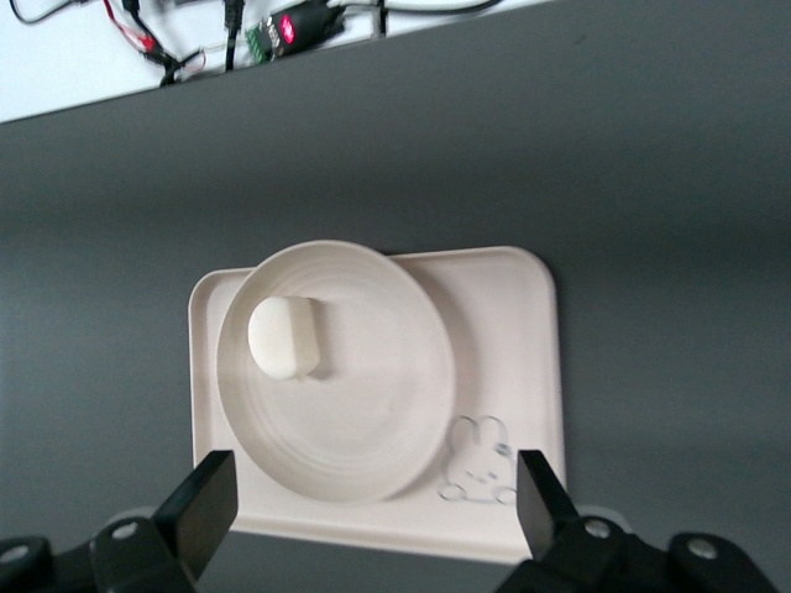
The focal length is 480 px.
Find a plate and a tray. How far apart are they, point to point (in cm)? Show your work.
Plate: pixel (347, 433), depth ~ 38.2 cm
Tray: pixel (492, 293), depth ~ 34.8 cm
Offset in the image plane ~ 15.5 cm
Depth offset = 38.2 - 34.8 = 3.4 cm
Straight-line distance = sqrt(offset in the image plane**2 + depth offset**2) = sqrt(15.5**2 + 3.4**2) = 15.9 cm
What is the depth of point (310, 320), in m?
0.38
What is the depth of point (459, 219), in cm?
35.9
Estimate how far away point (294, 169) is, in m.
0.40
